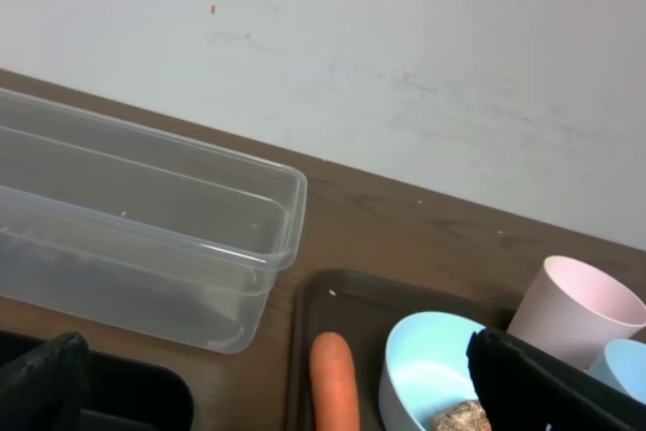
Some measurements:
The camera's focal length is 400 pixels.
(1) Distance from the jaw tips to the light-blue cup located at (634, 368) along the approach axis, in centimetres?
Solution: About 12.2 cm.
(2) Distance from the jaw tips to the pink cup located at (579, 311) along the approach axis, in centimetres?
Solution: About 15.4 cm.
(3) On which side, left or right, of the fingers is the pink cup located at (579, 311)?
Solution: Right.
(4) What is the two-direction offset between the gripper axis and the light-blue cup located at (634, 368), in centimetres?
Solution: Right by 23.6 cm, down by 14.0 cm.
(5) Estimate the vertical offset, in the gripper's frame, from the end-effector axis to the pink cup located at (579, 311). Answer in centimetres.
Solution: Down by 11.9 cm.
